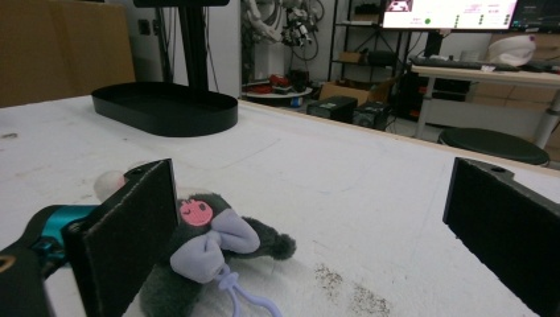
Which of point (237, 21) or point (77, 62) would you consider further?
point (237, 21)

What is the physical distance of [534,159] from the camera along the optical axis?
857mm

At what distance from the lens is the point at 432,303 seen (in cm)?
17.0

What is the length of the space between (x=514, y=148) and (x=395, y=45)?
2313 mm

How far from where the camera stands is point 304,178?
30.5 cm

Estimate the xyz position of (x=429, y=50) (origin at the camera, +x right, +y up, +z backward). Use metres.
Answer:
(0.835, 0.597, -1.588)

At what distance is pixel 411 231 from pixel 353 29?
3.308 metres

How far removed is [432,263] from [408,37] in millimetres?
3069

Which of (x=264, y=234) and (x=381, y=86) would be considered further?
(x=381, y=86)

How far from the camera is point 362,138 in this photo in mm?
419

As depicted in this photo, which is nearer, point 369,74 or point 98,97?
point 98,97

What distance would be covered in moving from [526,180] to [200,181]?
35.5 centimetres

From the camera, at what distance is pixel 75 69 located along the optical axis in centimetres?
169.0

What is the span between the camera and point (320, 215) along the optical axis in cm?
24.6

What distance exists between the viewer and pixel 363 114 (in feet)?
5.650

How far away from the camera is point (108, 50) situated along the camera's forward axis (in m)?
1.793

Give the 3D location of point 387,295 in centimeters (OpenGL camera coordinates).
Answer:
(6.6, -8.4, -17.4)
